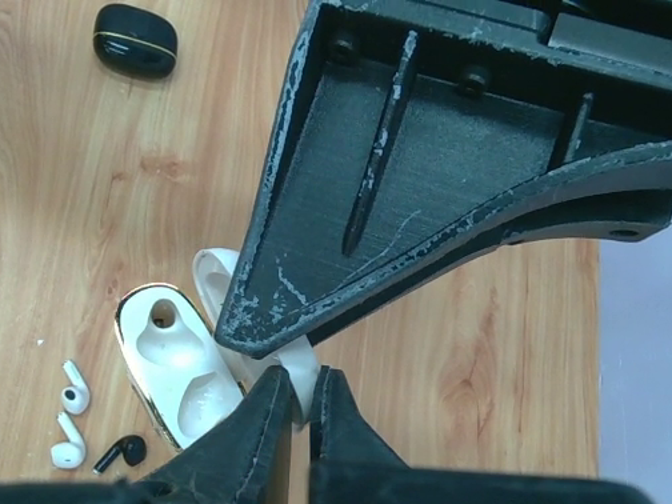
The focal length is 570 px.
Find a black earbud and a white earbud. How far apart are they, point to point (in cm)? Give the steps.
Black earbud: at (130, 447), depth: about 33.7 cm
White earbud: at (67, 454), depth: about 32.3 cm
Gap across the image: about 3.1 cm
Depth gap = 33.7 - 32.3 = 1.4 cm
Distance = sqrt(gap across the image^2 + depth gap^2) = sqrt(3.1^2 + 1.4^2) = 3.4 cm
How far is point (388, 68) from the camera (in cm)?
12.8
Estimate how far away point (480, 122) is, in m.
0.125
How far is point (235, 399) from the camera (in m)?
0.150
